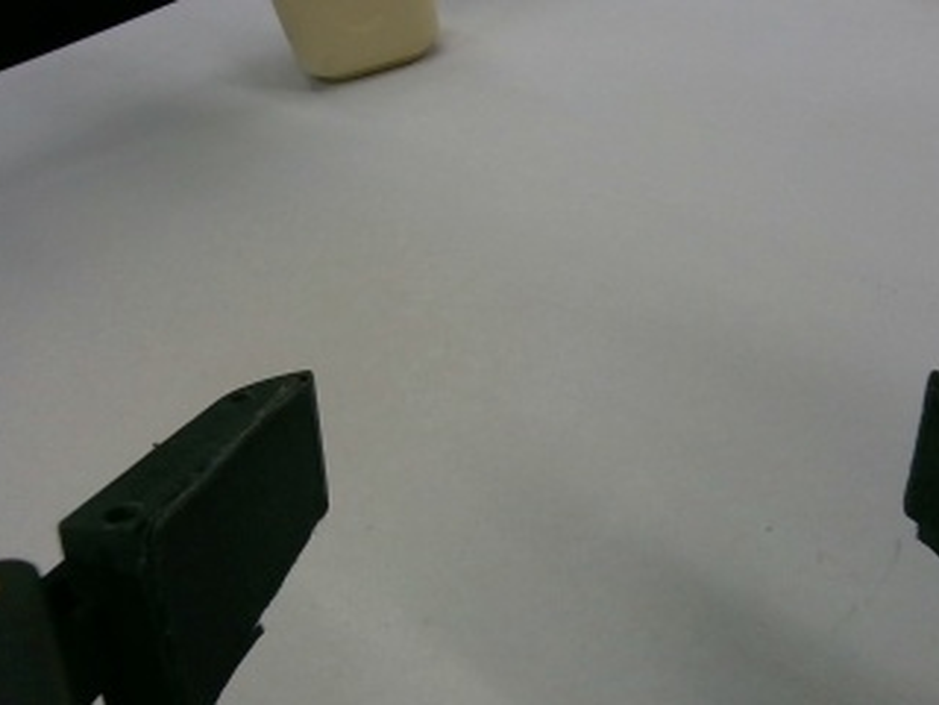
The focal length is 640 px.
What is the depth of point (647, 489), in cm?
15.8
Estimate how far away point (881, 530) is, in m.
0.143
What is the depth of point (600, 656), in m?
0.132
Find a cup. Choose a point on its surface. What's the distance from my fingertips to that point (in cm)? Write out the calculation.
Where the fingertips would meet: pixel (606, 389), depth ≈ 11.2 cm
Cup: pixel (359, 33), depth ≈ 33.7 cm
Ahead = object depth - fingertip depth = 33.7 - 11.2 = 22.5 cm
Right of the fingertips ≈ -11.3 cm
Down from the fingertips ≈ -17.5 cm
Straight-line distance = √(ahead² + right² + down²) = √(22.5² + (-11.3)² + (-17.5)²) = 30.7 cm
